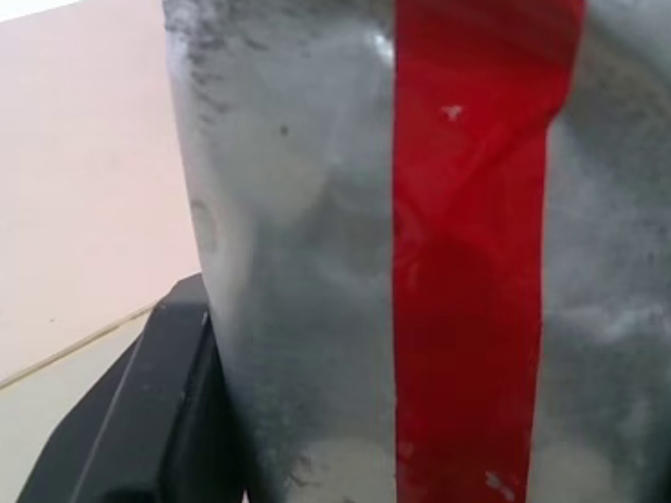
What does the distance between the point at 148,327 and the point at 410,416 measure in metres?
0.030

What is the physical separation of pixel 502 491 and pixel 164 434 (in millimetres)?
32

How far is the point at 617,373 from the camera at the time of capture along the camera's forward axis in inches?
2.43

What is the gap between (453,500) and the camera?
0.225ft

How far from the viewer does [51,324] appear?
24.5 centimetres

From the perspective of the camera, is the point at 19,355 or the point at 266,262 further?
the point at 19,355

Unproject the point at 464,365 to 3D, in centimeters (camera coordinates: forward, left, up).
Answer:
(6.1, -1.1, -1.0)

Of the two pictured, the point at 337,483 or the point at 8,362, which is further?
the point at 8,362

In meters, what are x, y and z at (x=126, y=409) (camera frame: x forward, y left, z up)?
(0.066, 0.019, -0.014)

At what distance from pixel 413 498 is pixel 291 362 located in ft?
0.061

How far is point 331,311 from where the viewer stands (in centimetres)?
6.1

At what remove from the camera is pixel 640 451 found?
6.8 centimetres

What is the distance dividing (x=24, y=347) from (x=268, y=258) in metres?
0.202

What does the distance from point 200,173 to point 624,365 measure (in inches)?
1.60

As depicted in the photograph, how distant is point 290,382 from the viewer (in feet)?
0.216

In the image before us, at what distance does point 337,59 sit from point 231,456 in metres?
0.044

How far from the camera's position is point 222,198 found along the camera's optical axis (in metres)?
0.062

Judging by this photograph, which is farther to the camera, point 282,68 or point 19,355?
point 19,355

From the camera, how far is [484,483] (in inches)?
2.65

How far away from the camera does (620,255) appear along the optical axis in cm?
5.7

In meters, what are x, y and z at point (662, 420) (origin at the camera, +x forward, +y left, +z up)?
(0.066, -0.031, -0.016)
